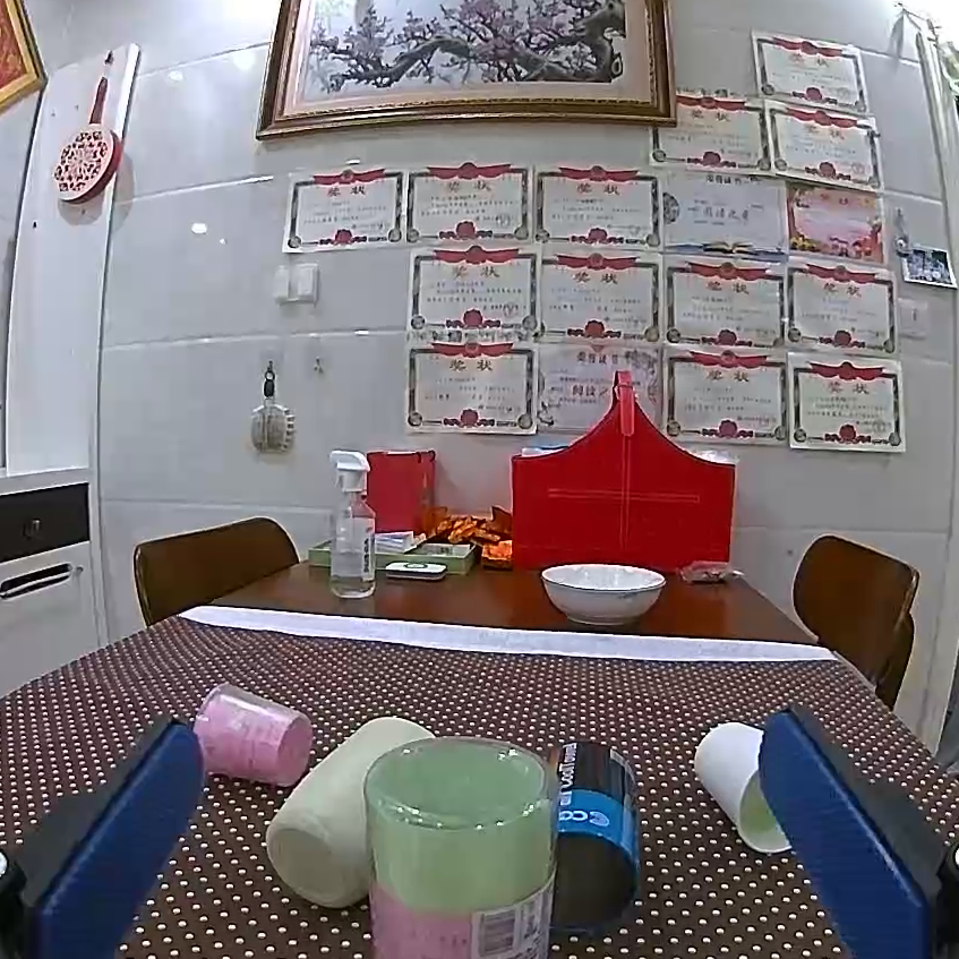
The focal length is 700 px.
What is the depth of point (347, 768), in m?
0.356
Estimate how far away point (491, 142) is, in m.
1.406
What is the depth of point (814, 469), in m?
1.400
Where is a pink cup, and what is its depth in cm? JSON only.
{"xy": [253, 731], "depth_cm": 44.4}
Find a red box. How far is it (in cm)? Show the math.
Position in the image: (623, 498)
Opposite edges: (511, 470), (735, 476)
Size in pixels = sqrt((735 - 511)**2 + (476 - 470)**2) = 224 px
Real size ~ 41.9 cm
Depth = focal length * real size / size in pixels = 700 * 41.9 / 224 = 130.9 cm
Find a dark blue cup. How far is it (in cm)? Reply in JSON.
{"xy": [596, 833], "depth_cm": 30.8}
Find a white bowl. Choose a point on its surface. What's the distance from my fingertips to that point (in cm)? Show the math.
Where the fingertips would meet: pixel (486, 713), depth ~ 12.9 cm
White bowl: pixel (605, 593), depth ~ 87.7 cm
Ahead = object depth - fingertip depth = 87.7 - 12.9 = 74.8 cm
Right of the fingertips ~ 15.8 cm
Down from the fingertips ~ 5.6 cm
Straight-line distance = sqrt(ahead**2 + right**2 + down**2) = sqrt(74.8**2 + 15.8**2 + 5.6**2) = 76.7 cm
